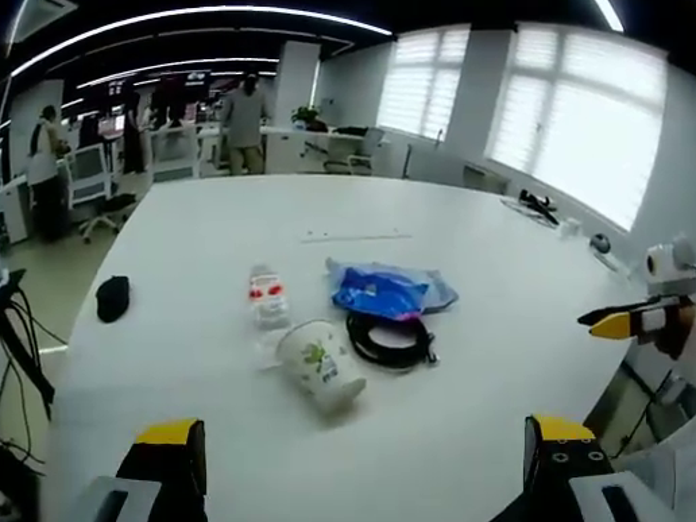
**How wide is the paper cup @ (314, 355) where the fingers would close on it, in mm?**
I'd estimate 64 millimetres.

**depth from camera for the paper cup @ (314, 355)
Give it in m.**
Somewhere near 0.274 metres.

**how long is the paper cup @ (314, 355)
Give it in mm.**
94 millimetres end to end.

